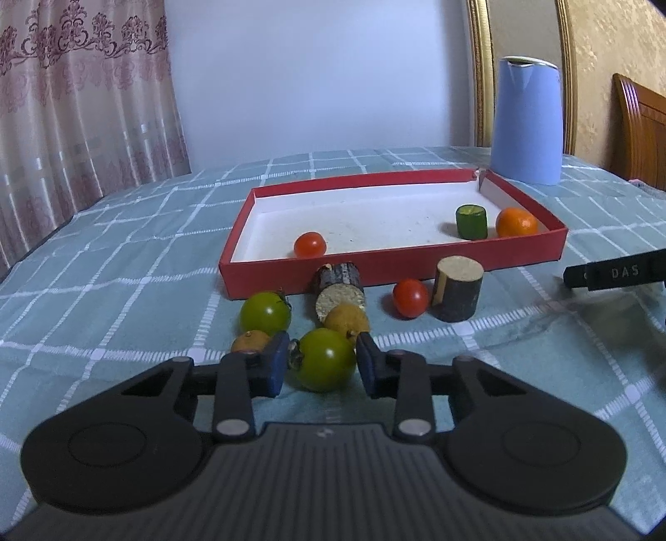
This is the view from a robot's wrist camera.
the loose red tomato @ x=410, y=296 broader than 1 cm Yes
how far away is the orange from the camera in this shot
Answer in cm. 25.3
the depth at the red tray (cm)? 23.2
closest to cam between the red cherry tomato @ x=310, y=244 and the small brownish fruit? small brownish fruit
